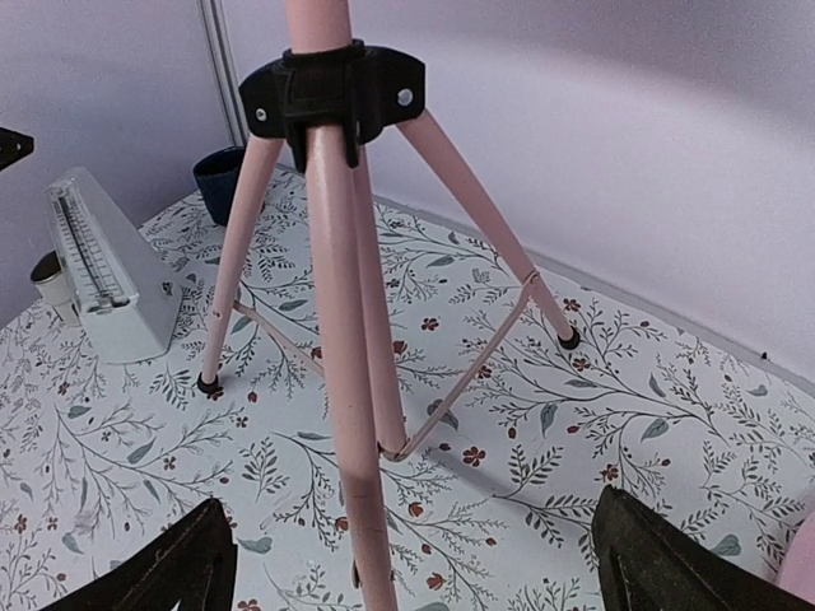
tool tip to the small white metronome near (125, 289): 39.6 cm
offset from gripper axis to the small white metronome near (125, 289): left: 27.9 cm, down: 5.6 cm
